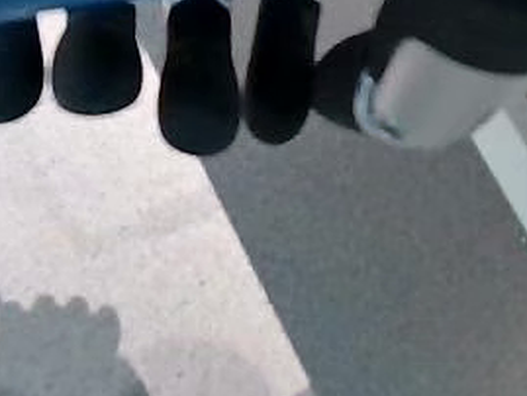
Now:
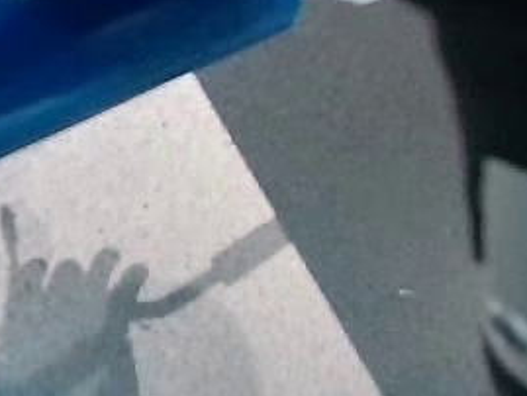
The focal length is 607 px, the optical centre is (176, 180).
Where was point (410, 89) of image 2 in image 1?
[446, 241]
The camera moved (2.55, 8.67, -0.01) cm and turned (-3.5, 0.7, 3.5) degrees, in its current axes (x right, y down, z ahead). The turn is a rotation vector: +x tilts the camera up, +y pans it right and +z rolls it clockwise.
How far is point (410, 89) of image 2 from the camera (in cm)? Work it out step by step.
Match in image 1: (446, 241)
Lens distortion: small
With the camera's turn undone = (446, 241) rotated by (3.5, -0.7, -3.5) degrees = (438, 187)
Parallax in y = 187 − 89 = 98 px
Pixels from centre = 187 − 180 = 7 px
Depth = (focal length × move down − pixels from centre × move ahead) / parallax = (607 × 8.67 − 7 × (-0.01)) / 98 = (5262.69 − (-0.07)) / 98 = 5262.76 / 98 = 53.7 cm
